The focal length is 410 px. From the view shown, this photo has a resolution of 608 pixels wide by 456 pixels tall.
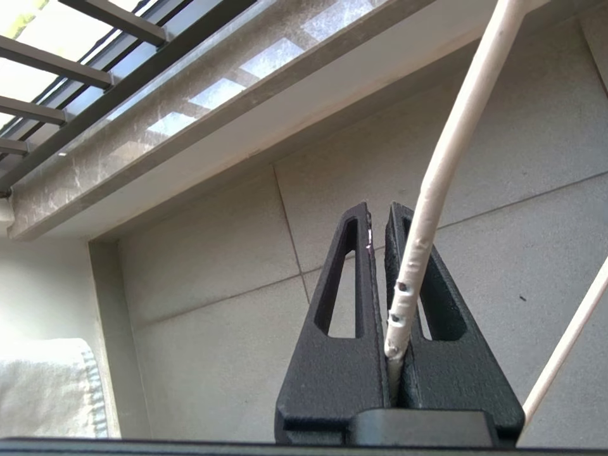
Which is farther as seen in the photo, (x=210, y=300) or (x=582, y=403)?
(x=210, y=300)

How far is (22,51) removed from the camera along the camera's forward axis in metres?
0.544

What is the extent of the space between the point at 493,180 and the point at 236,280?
0.596 meters

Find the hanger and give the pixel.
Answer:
(443,164)

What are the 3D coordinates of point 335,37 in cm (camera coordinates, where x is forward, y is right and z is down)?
(51.5, 4.0, -23.7)

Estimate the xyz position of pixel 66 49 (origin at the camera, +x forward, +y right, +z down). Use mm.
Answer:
(636, -346, -261)

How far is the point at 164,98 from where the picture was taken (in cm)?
67.6

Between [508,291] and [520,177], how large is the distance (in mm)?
185

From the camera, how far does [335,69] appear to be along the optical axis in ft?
1.947

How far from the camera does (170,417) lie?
1107 millimetres

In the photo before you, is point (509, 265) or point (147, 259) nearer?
point (509, 265)

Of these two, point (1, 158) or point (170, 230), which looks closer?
point (1, 158)

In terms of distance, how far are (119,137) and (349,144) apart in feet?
1.340

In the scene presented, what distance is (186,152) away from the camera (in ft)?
2.434

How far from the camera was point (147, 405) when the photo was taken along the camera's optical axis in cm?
115.3

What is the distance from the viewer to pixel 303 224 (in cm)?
86.6

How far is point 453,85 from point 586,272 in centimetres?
36.7

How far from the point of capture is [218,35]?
1.989ft
